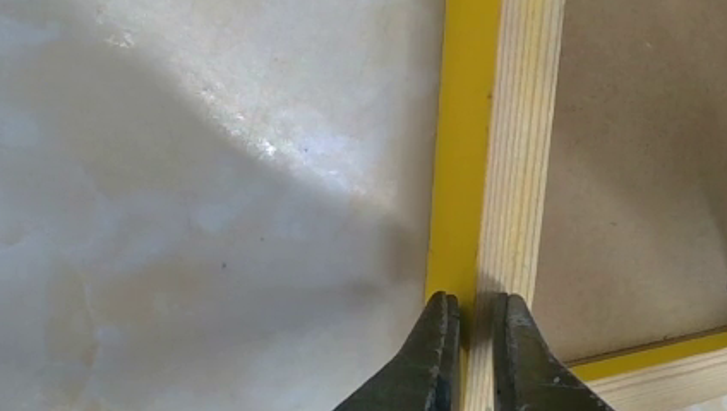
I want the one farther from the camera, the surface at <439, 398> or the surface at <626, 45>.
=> The surface at <626, 45>.
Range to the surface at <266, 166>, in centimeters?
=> ~14.1cm.
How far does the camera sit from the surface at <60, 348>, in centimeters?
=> ~13.5cm.
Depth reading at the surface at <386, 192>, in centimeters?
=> ~15.2cm.
